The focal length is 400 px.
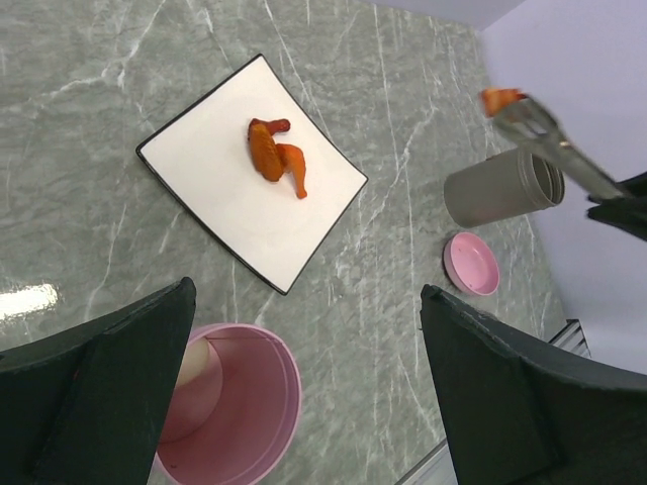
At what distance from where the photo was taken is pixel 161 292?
0.130 metres

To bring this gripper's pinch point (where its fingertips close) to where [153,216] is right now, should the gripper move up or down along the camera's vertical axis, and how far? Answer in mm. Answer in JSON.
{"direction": "up", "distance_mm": 46}

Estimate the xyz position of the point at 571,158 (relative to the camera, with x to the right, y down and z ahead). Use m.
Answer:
(0.242, -0.084, 0.380)

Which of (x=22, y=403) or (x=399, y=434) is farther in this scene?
(x=399, y=434)

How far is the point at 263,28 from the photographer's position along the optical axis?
528 mm

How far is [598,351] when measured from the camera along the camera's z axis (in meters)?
0.890

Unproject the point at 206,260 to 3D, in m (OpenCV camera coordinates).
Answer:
(-0.123, 0.016, 0.423)

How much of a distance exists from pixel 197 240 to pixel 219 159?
95mm

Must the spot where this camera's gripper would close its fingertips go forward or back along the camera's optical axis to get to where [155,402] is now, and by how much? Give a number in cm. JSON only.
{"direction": "back", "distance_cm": 3.3}

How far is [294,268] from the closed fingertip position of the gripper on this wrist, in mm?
312

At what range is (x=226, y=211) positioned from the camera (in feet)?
1.421

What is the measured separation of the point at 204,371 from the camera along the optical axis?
392 mm

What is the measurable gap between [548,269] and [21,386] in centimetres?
97.9

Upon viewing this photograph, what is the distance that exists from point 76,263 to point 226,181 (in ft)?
0.555

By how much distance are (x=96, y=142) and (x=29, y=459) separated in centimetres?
37.9

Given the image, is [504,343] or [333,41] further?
[333,41]

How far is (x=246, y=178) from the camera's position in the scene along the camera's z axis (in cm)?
45.7

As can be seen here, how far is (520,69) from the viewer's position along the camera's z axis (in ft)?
2.884

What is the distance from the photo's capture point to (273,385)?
31.0 centimetres

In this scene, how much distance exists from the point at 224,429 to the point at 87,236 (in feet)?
0.703

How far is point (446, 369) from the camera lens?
119 mm

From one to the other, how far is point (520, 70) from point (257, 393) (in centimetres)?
90.4

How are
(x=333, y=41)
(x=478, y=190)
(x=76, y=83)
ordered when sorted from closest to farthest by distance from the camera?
(x=76, y=83) < (x=333, y=41) < (x=478, y=190)

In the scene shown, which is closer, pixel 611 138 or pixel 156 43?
pixel 156 43

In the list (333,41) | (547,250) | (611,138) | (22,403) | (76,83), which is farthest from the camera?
(547,250)

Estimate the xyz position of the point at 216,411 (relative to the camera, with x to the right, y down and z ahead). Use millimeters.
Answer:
(-102, 162, 381)

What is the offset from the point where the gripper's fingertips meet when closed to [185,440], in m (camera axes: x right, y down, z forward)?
(-0.119, 0.161, 0.210)
